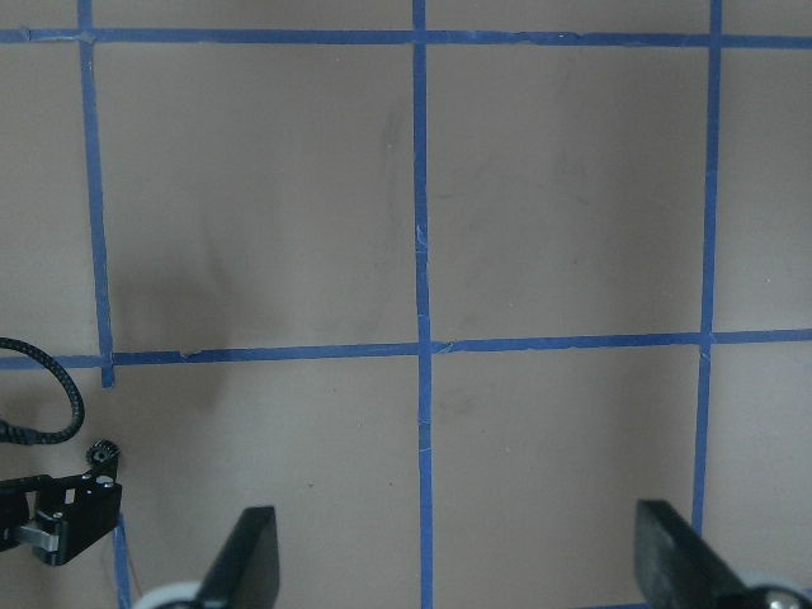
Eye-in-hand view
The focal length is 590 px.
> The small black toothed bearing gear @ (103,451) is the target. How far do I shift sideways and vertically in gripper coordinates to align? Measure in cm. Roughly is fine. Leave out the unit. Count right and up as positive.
[-25, -9]
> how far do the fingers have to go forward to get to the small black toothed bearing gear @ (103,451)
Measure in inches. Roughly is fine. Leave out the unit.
11
